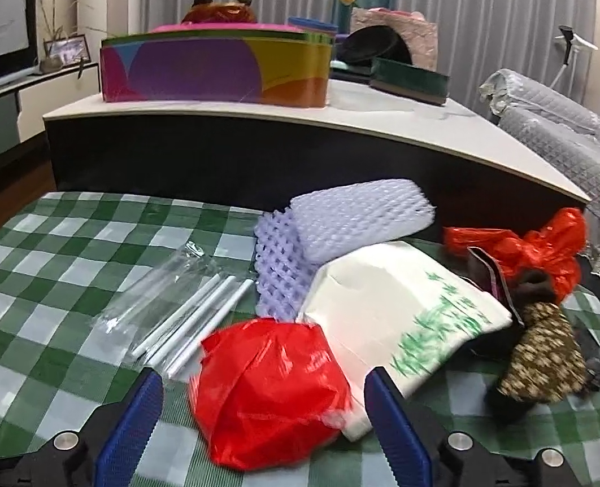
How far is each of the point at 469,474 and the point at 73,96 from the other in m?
1.79

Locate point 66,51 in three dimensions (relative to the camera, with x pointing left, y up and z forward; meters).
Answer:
(1.073, 0.977, 1.204)

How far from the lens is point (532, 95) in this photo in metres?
1.32

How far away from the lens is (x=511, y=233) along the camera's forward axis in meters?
0.27

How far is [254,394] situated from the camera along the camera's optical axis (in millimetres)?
144

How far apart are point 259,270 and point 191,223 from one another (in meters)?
0.10

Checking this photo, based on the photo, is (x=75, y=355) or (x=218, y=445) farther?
(x=75, y=355)

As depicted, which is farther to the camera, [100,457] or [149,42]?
[149,42]

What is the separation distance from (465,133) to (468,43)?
193.2 cm

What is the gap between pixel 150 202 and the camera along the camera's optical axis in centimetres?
32.4

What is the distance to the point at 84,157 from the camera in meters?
0.32

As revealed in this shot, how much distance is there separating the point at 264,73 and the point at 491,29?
2164 millimetres

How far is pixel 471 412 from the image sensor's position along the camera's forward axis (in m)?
0.18

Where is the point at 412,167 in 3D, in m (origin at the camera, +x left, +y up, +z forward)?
(-0.098, 0.067, 0.288)

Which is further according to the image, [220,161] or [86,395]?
[220,161]

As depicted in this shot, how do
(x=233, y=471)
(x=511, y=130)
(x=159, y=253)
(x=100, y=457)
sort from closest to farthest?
(x=100, y=457)
(x=233, y=471)
(x=159, y=253)
(x=511, y=130)

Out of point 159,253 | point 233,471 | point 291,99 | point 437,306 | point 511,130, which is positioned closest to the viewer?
point 233,471

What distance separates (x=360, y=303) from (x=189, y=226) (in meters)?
0.19

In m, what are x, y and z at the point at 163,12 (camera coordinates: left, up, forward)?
(0.807, 1.508, 1.736)

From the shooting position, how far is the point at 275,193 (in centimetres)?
31.8

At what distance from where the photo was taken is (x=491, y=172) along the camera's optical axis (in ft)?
0.91

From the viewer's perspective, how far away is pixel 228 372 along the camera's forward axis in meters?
0.15

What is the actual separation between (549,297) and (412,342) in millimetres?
127
